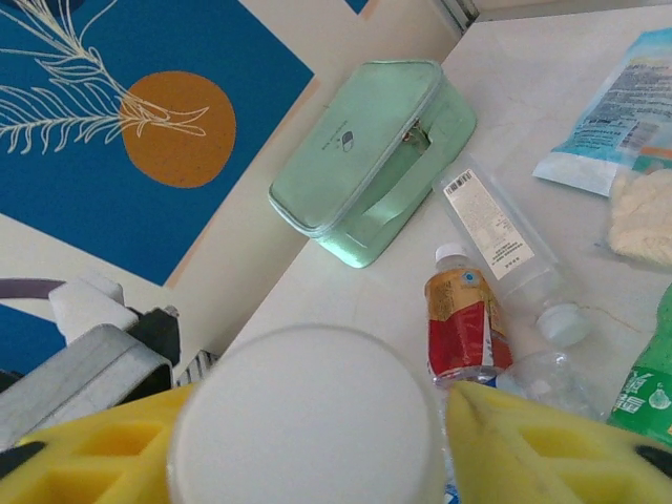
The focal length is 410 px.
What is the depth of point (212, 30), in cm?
54.4
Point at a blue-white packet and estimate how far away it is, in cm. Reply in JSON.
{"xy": [630, 105], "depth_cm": 35.3}
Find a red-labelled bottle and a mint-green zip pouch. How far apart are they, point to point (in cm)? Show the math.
Red-labelled bottle: at (467, 326), depth ~ 31.8 cm
Mint-green zip pouch: at (373, 158), depth ~ 46.7 cm
Gap across the image ~ 17.4 cm
Depth gap = 46.7 - 31.8 = 14.9 cm
Total distance = sqrt(gap across the image**2 + depth gap**2) = sqrt(17.4**2 + 14.9**2) = 22.9 cm
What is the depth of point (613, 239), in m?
0.311
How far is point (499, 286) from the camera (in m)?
0.314
